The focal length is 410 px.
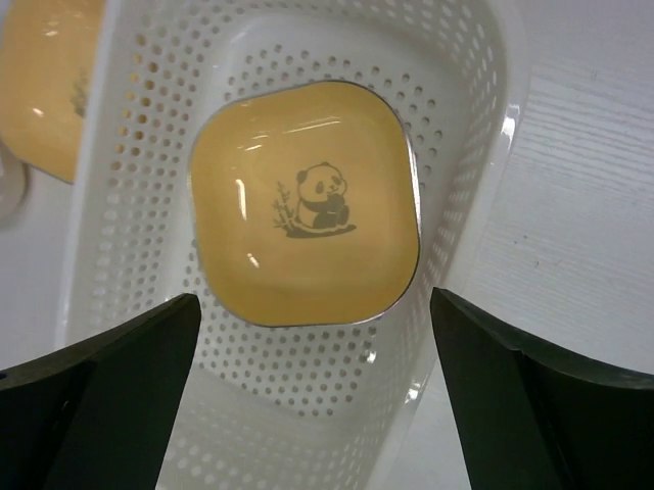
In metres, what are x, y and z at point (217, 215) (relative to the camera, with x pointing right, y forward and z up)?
(-0.072, 0.261, 0.021)

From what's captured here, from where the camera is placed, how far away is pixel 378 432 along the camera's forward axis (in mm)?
237

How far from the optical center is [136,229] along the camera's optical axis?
30.1 centimetres

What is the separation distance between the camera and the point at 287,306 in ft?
0.84

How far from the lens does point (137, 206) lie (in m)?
0.29

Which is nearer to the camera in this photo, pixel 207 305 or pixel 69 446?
pixel 69 446

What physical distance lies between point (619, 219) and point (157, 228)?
0.32 metres

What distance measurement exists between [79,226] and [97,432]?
8.49 inches

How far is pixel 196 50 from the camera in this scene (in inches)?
11.17

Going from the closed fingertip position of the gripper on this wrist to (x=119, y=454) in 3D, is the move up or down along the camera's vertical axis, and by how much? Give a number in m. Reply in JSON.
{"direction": "down", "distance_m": 0.029}

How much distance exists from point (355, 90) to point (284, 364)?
0.21 m

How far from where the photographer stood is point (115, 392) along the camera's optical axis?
0.09 metres

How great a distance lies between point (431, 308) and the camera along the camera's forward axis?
0.508ft

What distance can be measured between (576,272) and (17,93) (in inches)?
18.12

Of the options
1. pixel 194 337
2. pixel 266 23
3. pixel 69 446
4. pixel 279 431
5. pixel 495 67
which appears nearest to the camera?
pixel 69 446

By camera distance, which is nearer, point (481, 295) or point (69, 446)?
point (69, 446)

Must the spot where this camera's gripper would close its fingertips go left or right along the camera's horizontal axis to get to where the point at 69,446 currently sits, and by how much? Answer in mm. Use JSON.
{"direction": "left", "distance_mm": 44}

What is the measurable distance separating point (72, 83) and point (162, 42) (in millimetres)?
148

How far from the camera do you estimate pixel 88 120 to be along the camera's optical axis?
246mm

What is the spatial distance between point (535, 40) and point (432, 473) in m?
0.30

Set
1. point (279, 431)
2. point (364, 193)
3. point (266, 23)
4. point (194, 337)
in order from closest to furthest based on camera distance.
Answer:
point (194, 337)
point (364, 193)
point (266, 23)
point (279, 431)

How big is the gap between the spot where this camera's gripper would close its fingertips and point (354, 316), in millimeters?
96

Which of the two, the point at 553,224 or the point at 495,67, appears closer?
the point at 495,67

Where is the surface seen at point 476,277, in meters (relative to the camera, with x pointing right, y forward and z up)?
(0.099, 0.270, -0.020)

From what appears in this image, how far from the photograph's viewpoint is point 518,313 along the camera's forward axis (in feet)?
0.87

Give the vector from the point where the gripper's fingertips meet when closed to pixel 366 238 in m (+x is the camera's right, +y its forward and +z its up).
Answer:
(0.029, 0.104, 0.025)

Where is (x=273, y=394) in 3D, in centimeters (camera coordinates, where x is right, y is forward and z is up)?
(-4.5, 32.6, -11.9)
